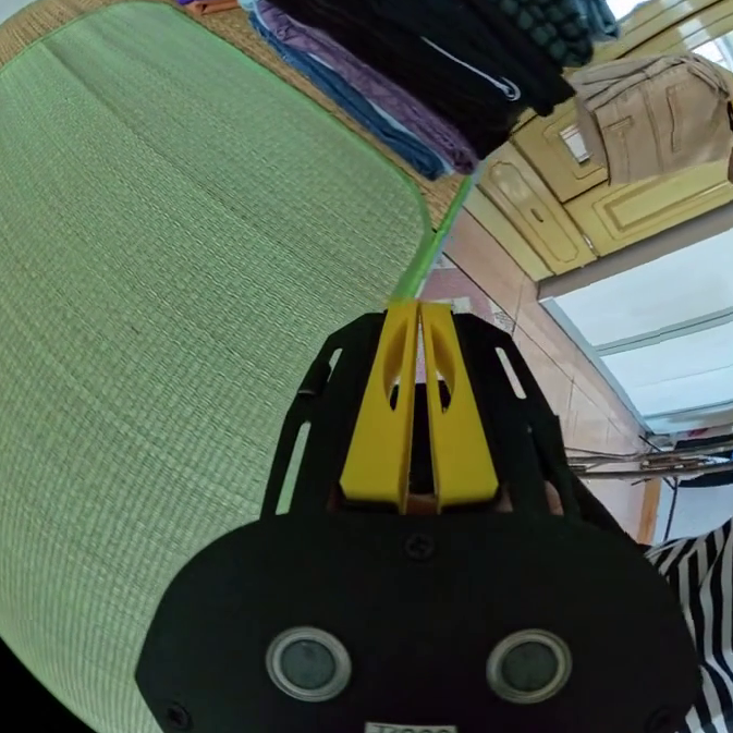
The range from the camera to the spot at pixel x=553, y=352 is 205.2 centimetres.
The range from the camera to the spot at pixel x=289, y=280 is 40.3 centimetres.
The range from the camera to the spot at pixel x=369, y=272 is 45.8 centimetres.
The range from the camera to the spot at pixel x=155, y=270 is 32.6 centimetres.
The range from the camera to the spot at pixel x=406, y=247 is 49.6 centimetres.
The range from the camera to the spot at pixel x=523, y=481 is 6.3 centimetres.
